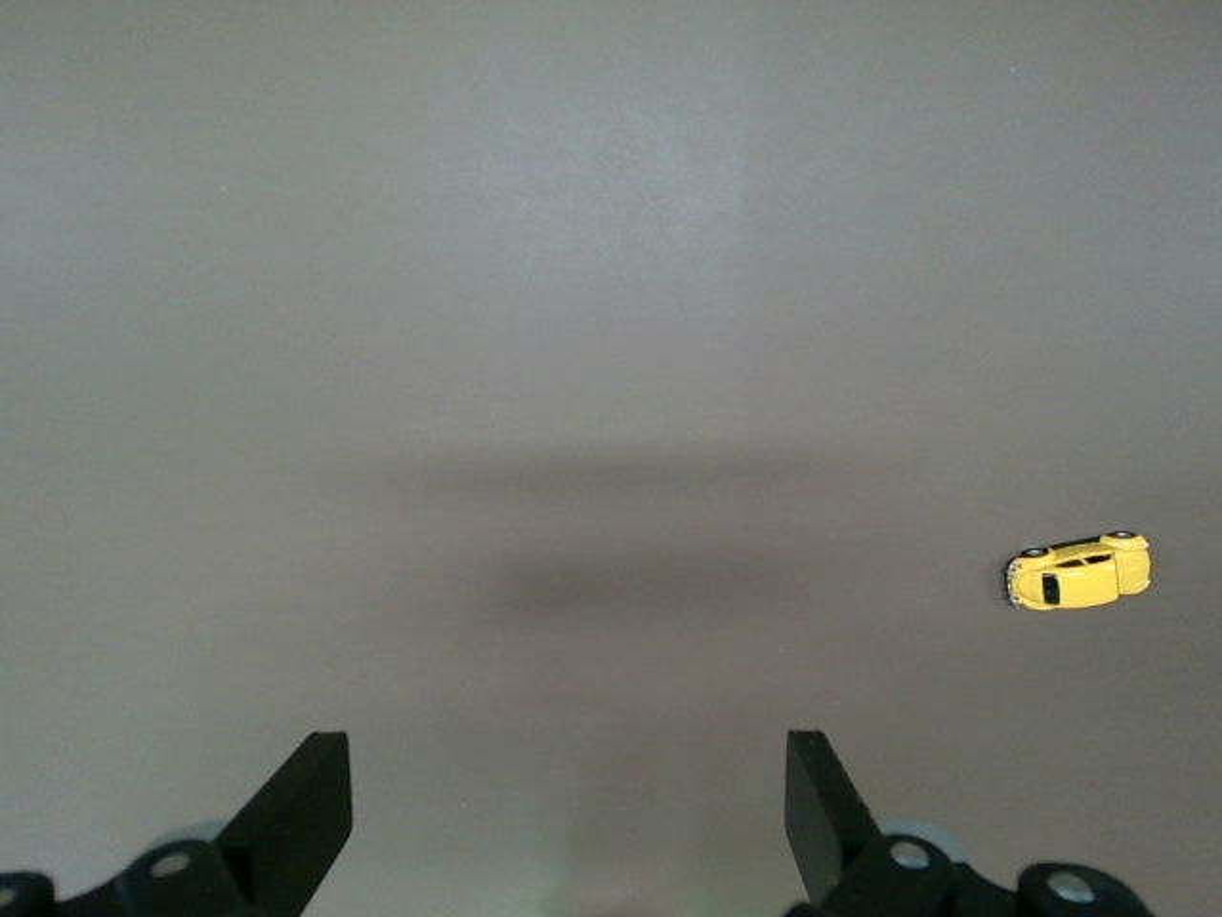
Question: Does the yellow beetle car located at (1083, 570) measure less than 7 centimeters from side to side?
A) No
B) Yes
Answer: B)

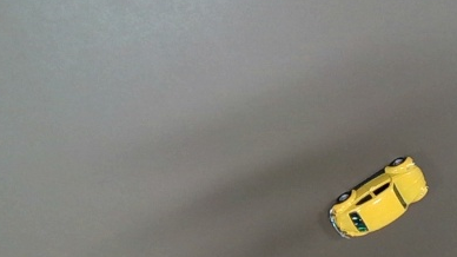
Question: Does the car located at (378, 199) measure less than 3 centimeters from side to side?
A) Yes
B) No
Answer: B)

